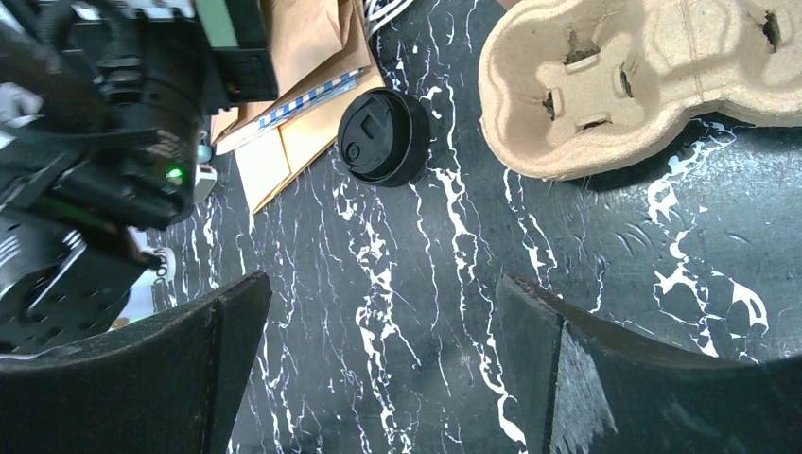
In this picture, how far from the camera is the black lid? -> Roughly 35.4 centimetres
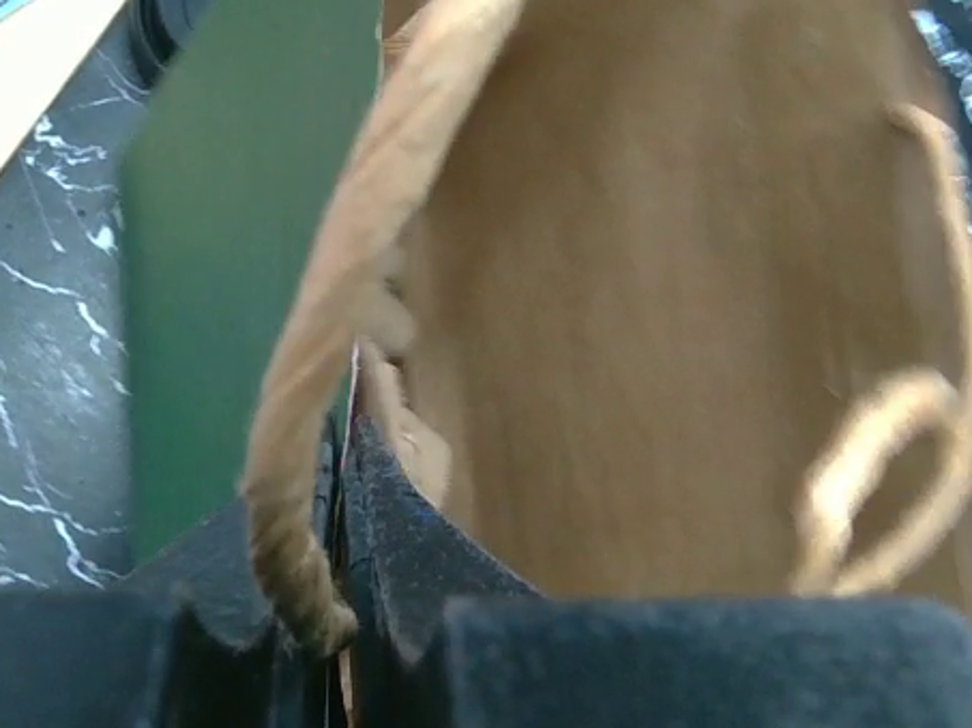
In this picture, how far from the camera is the paper bag near (x=649, y=273)? -> Roughly 23.7 centimetres
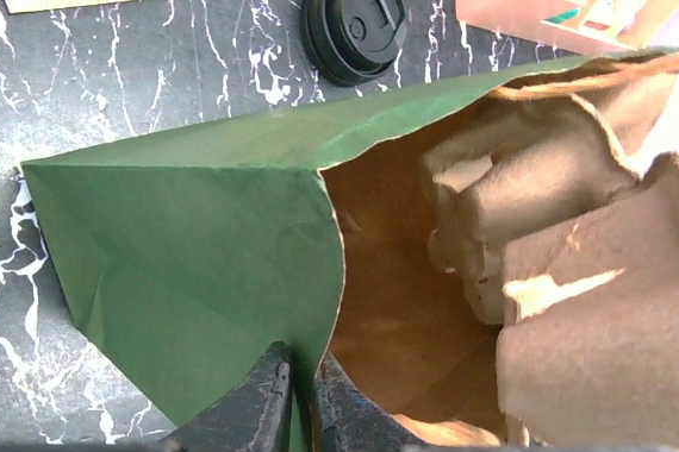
In this picture, how far from the camera is the green bag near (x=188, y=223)? -> Roughly 15.7 centimetres
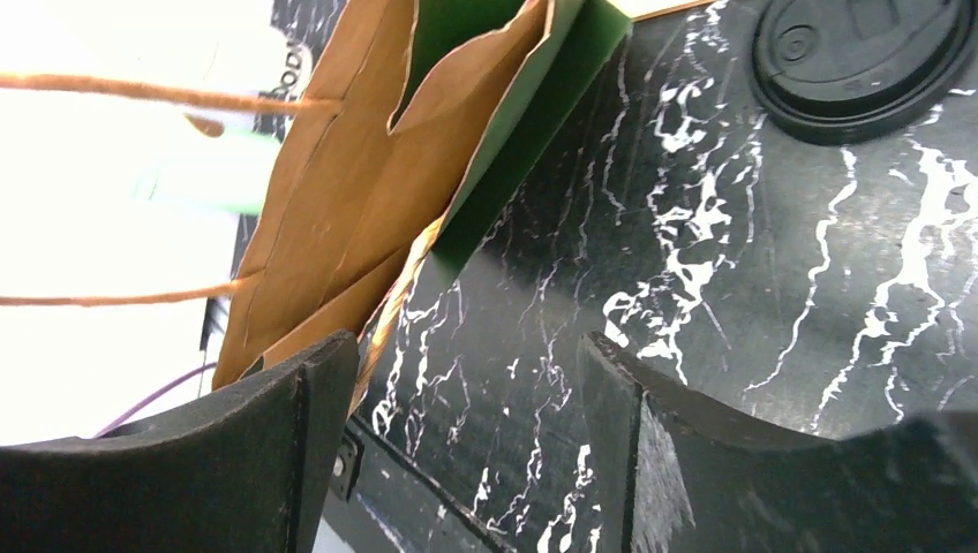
In this picture, how far from the camera is the black lid? -> Roughly 21.5 centimetres
